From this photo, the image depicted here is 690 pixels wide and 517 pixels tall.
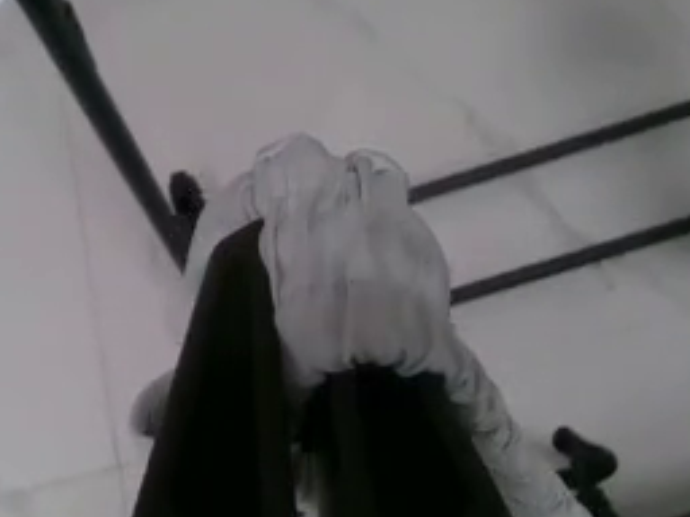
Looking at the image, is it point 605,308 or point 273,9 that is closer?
point 605,308

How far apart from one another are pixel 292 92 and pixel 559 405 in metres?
0.527

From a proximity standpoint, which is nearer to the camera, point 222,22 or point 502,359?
point 502,359

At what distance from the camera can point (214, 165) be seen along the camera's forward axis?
3.746 feet

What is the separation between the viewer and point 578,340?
99.8 cm

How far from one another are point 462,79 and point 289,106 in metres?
0.225

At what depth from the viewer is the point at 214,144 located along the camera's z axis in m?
1.156

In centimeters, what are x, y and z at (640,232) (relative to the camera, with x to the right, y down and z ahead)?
(32.6, -2.8, 104.8)

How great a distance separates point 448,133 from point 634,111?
0.721ft

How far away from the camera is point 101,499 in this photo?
0.947 metres

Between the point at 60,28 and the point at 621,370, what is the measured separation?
2.243 ft

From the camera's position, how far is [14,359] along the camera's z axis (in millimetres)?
1031

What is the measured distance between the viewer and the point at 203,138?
1.163 meters

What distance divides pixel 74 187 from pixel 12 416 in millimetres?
320

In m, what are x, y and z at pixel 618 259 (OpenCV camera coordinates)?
(0.299, 0.002, 1.036)

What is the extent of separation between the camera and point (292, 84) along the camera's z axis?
3.907 ft

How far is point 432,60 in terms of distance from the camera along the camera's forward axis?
3.894 feet

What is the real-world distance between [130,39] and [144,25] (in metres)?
0.030

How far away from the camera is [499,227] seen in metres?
1.069

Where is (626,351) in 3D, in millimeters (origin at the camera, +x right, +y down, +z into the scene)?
(295, 100, 989)
